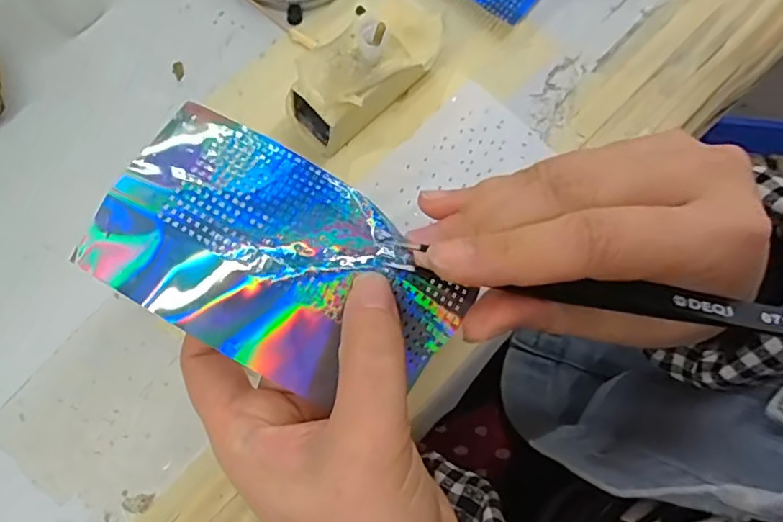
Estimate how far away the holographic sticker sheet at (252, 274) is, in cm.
18.8
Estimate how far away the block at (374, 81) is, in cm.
27.9
